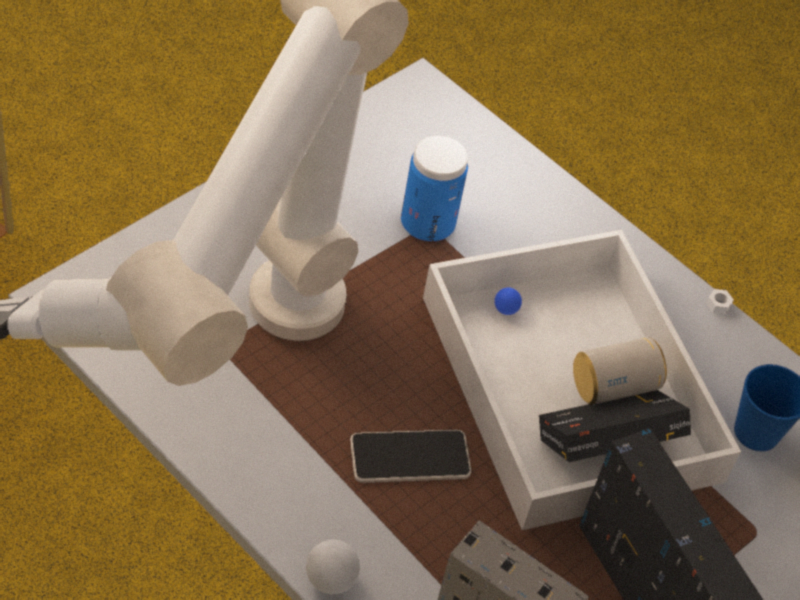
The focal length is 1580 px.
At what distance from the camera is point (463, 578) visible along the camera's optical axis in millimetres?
1786

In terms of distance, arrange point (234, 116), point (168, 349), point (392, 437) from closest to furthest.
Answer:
point (168, 349), point (392, 437), point (234, 116)

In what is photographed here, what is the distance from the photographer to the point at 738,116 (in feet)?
13.122

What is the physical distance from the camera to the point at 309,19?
179.8cm

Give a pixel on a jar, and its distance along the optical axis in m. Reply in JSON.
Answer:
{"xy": [434, 188], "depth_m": 2.257}

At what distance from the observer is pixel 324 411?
2135 millimetres

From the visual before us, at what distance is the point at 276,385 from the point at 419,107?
605mm

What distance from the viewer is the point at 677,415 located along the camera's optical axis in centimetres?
209.6

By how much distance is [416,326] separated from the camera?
224.6 cm

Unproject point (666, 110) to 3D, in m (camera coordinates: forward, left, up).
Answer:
(3.982, -0.674, 0.479)

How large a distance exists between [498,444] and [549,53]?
2.167 m

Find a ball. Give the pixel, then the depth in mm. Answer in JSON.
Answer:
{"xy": [333, 567], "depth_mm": 1916}

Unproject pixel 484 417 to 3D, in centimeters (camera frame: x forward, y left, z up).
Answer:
(211.6, -11.3, -15.8)

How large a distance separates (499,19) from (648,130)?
517 mm

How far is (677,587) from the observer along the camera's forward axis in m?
1.862

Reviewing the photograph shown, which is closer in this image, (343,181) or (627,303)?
(343,181)

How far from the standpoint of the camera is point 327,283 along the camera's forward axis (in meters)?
2.145

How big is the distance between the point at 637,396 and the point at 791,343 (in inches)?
58.53

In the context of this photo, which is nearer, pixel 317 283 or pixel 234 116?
pixel 317 283
